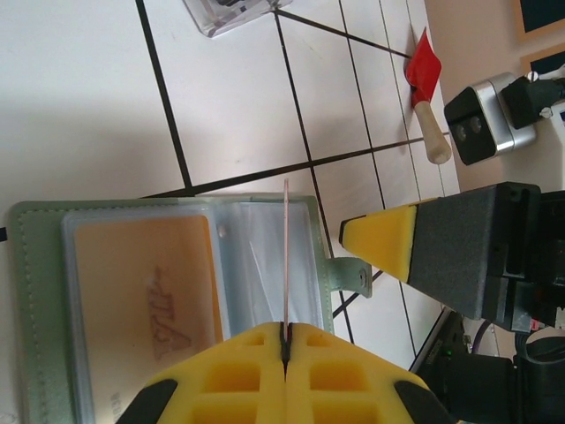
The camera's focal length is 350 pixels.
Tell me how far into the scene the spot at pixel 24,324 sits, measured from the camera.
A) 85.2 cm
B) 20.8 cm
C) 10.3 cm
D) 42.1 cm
C
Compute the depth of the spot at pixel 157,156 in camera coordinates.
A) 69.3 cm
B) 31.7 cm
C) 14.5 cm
C
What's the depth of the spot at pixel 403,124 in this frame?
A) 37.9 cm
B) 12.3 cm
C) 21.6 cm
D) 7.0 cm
A
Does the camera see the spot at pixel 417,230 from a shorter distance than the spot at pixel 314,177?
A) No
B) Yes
B
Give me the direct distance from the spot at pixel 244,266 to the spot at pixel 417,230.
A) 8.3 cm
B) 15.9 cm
A
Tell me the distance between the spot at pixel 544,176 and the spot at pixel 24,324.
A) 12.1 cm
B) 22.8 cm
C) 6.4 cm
B
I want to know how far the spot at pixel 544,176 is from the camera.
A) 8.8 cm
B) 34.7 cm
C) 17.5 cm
C
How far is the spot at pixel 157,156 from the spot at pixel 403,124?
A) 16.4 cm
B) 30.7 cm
B
